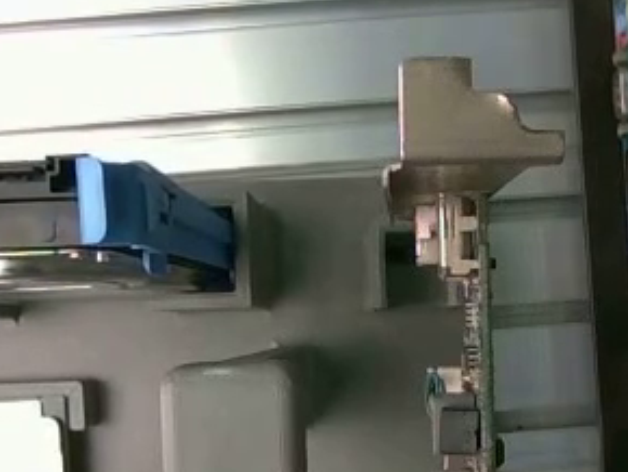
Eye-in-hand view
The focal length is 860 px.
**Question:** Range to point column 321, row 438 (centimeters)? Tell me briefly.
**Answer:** The z-distance from the camera to point column 321, row 438 is 31.4 cm.

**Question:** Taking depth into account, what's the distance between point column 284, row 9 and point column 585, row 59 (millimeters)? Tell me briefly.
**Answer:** The distance from point column 284, row 9 to point column 585, row 59 is 113 mm.

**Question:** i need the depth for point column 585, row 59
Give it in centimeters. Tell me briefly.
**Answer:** From the viewpoint of this photo, point column 585, row 59 is 30.4 cm away.

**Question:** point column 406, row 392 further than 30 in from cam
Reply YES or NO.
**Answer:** NO

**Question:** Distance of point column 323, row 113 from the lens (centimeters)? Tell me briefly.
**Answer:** Measured from the camera, point column 323, row 113 is 33.1 cm away.

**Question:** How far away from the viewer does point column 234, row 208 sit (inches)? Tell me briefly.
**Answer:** The camera is separated from point column 234, row 208 by 11.2 in.

